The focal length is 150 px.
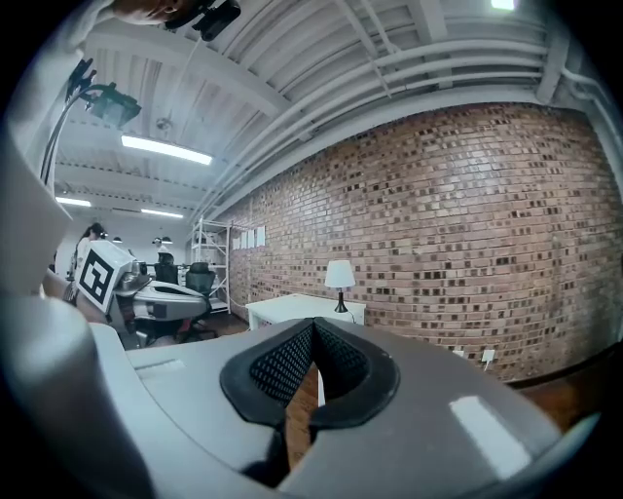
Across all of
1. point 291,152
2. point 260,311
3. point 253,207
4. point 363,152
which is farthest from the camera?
point 253,207

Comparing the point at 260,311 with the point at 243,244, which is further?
the point at 243,244

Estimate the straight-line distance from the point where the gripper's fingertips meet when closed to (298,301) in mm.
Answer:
1259

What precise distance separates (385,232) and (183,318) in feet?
3.98

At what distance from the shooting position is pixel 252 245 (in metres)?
2.26

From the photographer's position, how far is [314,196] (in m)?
1.55

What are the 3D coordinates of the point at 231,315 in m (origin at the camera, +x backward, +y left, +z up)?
(-2.581, 1.657, -1.405)

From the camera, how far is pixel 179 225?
13.495ft

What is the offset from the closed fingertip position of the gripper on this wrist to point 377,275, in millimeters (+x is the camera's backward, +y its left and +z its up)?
(-996, -514, -183)

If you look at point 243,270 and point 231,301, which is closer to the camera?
point 243,270

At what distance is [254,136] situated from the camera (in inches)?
74.11

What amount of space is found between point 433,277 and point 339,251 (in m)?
0.79

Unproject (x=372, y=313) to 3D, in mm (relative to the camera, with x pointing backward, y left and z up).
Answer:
(-1091, -481, -552)

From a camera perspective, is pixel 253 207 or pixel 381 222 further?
pixel 253 207

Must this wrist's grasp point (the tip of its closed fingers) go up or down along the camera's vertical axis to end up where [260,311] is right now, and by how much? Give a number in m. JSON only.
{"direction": "down", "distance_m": 0.434}

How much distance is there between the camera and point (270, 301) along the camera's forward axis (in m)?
1.28

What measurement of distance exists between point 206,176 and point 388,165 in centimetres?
358.5

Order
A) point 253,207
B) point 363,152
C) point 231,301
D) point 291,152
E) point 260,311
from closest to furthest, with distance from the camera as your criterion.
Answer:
1. point 260,311
2. point 363,152
3. point 291,152
4. point 253,207
5. point 231,301

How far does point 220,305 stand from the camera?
267.8 cm

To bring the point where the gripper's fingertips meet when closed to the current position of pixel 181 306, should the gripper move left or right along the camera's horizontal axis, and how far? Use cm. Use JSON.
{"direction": "left", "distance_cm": 16.6}

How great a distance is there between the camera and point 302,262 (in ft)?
5.20

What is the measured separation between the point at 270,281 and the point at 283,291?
0.966ft

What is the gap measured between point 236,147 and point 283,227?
1728mm

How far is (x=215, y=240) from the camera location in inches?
125.26

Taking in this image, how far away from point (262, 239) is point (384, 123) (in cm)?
205.8

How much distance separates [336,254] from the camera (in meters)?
1.34

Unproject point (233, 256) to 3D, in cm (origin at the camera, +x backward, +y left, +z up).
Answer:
(-271.2, 159.8, -22.2)
